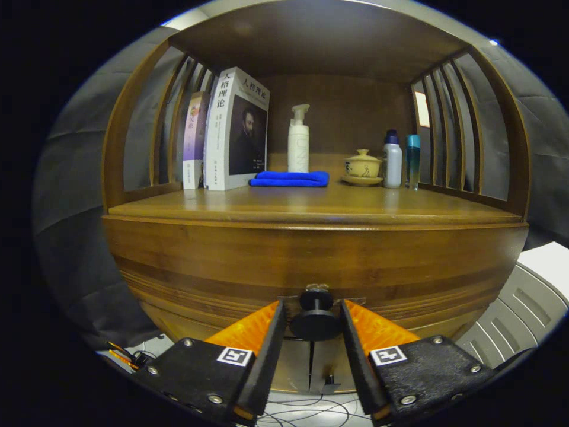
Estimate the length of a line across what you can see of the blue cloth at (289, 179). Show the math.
Physical size ≈ 13.8 cm
Opposite edges: (251, 179), (328, 179)
Apparent size = 328 - 251 = 77 px
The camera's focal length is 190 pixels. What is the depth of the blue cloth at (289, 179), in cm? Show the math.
Distance = focal length * physical size / apparent size = 190 * 13.8 / 77 = 34.1 cm
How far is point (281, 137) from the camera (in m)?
0.45
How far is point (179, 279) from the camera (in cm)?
15.0
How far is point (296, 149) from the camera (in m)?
0.36
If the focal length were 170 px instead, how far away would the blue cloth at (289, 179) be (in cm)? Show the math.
Distance = focal length * physical size / apparent size = 170 * 13.8 / 77 = 30.5 cm
